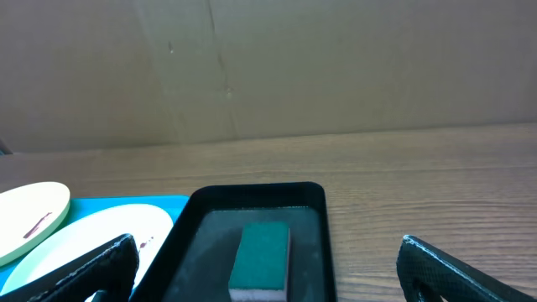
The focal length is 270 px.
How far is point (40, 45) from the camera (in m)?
0.599
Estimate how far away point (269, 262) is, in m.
0.277
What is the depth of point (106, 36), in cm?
56.7
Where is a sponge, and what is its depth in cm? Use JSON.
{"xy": [258, 280], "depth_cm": 26.0}
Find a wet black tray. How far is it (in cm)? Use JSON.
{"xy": [189, 272], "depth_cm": 31.7}
